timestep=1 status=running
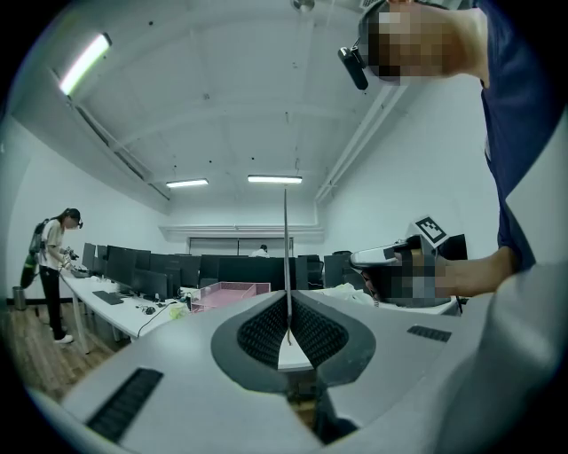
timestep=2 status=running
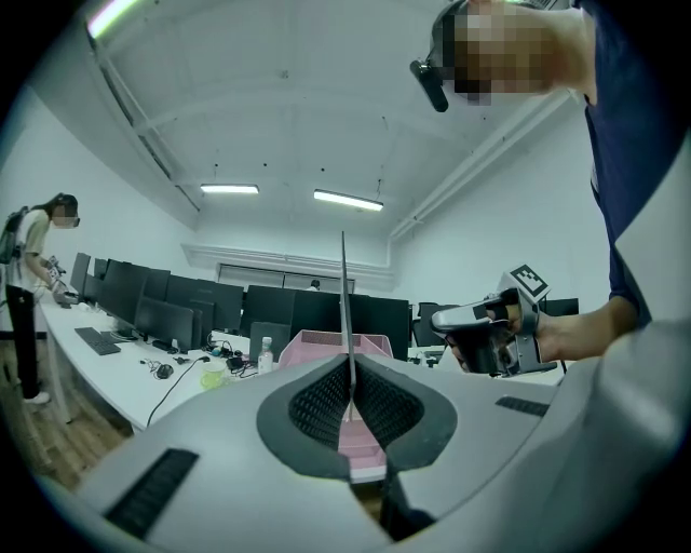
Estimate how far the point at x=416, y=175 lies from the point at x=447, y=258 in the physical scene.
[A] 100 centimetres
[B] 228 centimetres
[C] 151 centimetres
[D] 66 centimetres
[C]

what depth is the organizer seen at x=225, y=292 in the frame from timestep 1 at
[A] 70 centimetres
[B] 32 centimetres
[A]

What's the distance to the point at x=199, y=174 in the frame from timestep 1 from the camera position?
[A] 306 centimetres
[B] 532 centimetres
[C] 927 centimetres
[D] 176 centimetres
[A]

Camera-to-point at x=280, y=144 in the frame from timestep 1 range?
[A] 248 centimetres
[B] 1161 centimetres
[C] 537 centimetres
[A]

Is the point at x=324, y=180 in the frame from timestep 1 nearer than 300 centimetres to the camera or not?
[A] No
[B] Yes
[A]

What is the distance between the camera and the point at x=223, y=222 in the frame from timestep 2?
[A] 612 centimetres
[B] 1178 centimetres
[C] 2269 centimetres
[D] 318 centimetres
[D]

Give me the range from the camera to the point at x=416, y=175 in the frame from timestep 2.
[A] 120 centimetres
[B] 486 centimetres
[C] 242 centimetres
[C]

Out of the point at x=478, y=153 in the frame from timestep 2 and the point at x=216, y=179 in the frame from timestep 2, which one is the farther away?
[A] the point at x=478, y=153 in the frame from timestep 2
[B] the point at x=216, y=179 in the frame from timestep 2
[B]

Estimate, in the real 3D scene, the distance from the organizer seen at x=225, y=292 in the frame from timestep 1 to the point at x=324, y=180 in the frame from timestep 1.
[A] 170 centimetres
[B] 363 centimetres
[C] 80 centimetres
[B]

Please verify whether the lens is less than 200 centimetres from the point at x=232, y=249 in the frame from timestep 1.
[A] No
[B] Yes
[A]

